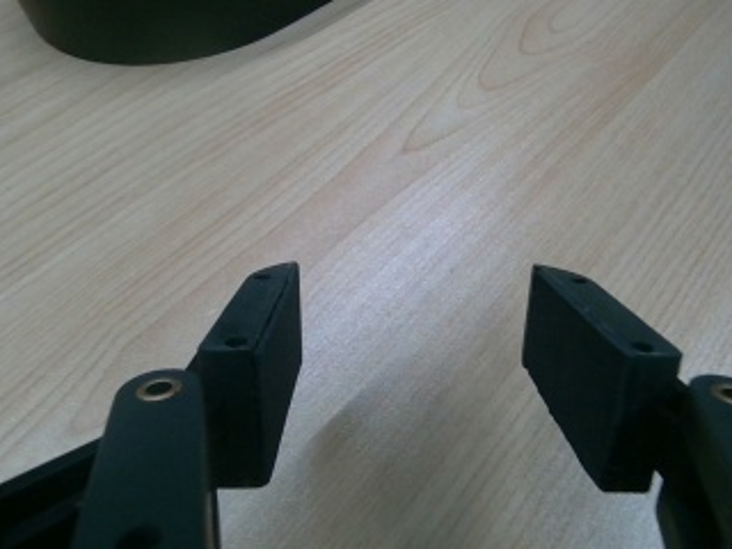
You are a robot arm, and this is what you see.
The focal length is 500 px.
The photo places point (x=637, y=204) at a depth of 154 mm.
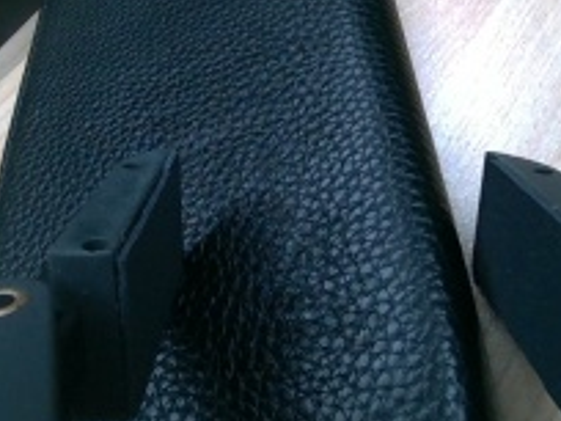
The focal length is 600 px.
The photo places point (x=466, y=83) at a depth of 130 mm.
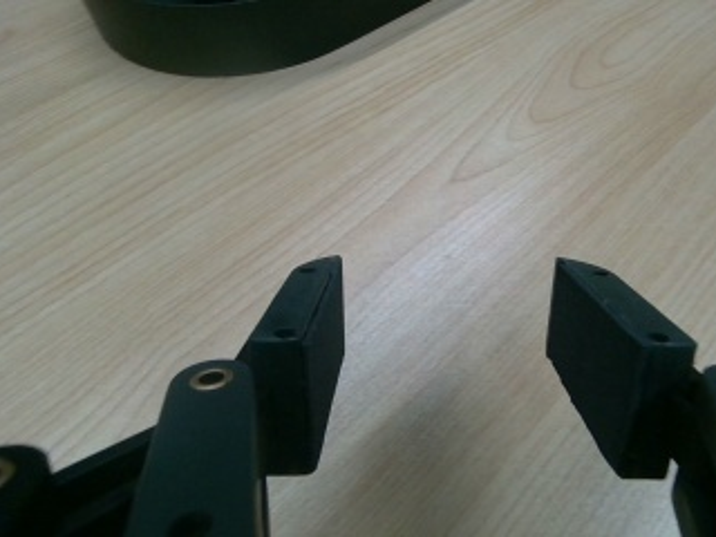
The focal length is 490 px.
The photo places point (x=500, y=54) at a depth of 212 mm.
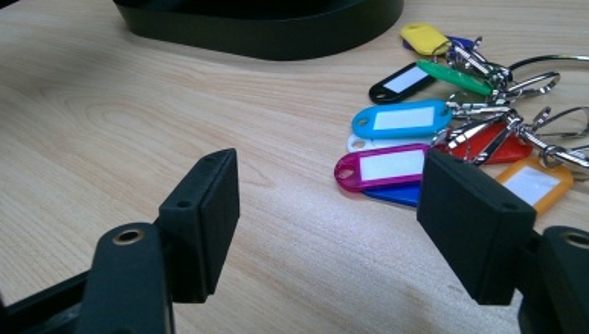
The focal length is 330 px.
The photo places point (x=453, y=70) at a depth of 169 mm.
